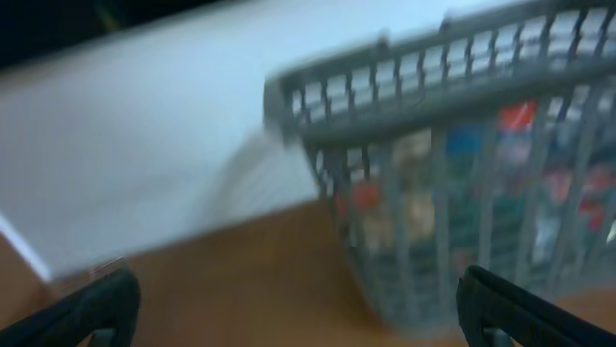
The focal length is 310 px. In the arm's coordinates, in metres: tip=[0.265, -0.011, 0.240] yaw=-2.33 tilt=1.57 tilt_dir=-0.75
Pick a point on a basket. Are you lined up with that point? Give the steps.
Basket: pixel (452, 121)
Going straight down, the gripper lands: below the picture
Offset right in the picture ~ 0.092 m
Offset up in the picture ~ 0.121 m
Picture right, in the arm's axes = (cos(yaw), sin(yaw)) = (cos(-2.33), sin(-2.33)) = (-0.688, -0.725)
Picture up, in the arm's axes = (-sin(yaw), cos(yaw)) = (0.725, -0.688)
Move = offset right * picture right + offset up * picture up = 0.092 * (-0.688, -0.725) + 0.121 * (0.725, -0.688) = (0.024, -0.150) m
New position = tip + move = (0.265, -0.011) + (0.024, -0.150) = (0.289, -0.161) m
Length of the move = sqrt(0.024**2 + (-0.150)**2) = 0.152 m
Lined up (within 0.02 m)? 0.152 >= 0.02, so no
